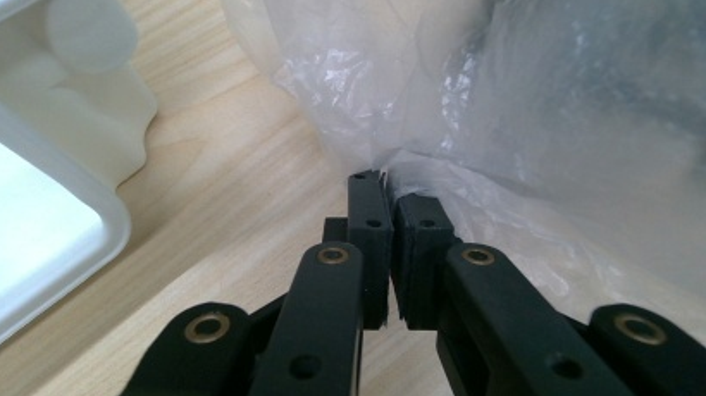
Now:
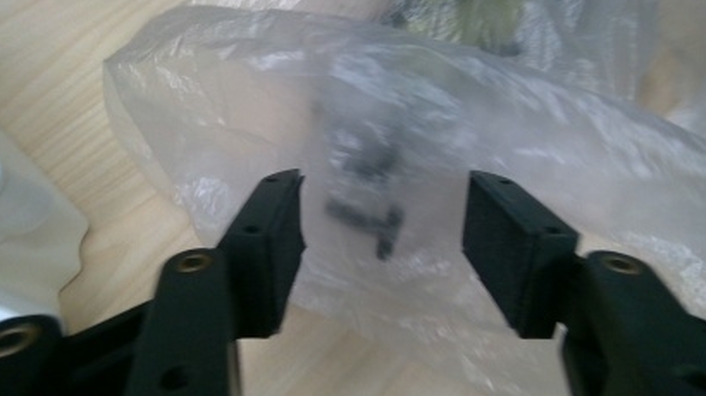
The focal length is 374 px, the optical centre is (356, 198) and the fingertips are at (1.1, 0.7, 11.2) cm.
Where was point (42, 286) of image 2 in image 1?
[103, 171]
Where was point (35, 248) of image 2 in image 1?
[100, 112]
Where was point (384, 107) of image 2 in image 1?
out of view
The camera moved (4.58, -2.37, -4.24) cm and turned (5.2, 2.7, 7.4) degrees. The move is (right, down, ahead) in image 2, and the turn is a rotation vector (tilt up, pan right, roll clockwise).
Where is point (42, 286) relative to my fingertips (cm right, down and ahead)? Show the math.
Match in image 1: (103, 171)
Lens distortion: small
Corrected for the turn = (103, 171) rotated by (-5.2, -2.7, -7.4) degrees = (77, 240)
Parallax in y = 240 − 286 = -46 px
Pixels from centre = 240 − 198 = 42 px
Depth = (focal length × move down − pixels from centre × move ahead) / parallax = (374 × (-2.37) − 42 × (-4.24)) / (-46) = (-886.38 − (-178.08)) / (-46) = -708.3 / (-46) = 15.4 cm
Right of the camera ≈ -13.1 cm
Down from the camera ≈ 3.7 cm
From the fingertips = (right, down, depth) − fingertips = (-13.1, 3.7, 15.4) − (1.1, 0.7, 11.2) = (-14.2, 3.0, 4.2) cm
Between the fingers? no
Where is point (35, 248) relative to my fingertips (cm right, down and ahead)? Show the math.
Match in image 1: (100, 112)
Lens distortion: small
Corrected for the turn = (100, 112) rotated by (-5.2, -2.7, -7.4) degrees = (70, 180)
Parallax in y = 180 − 248 = -68 px
Pixels from centre = 180 − 198 = -18 px
Depth = (focal length × move down − pixels from centre × move ahead) / parallax = (374 × (-2.37) − (-18) × (-4.24)) / (-68) = (-886.38 − 76.32) / (-68) = -962.7 / (-68) = 14.2 cm
Right of the camera ≈ -12.4 cm
Down from the camera ≈ 1.9 cm
From the fingertips = (right, down, depth) − fingertips = (-12.4, 1.9, 14.2) − (1.1, 0.7, 11.2) = (-13.5, 1.2, 3.0) cm
Between the fingers? no
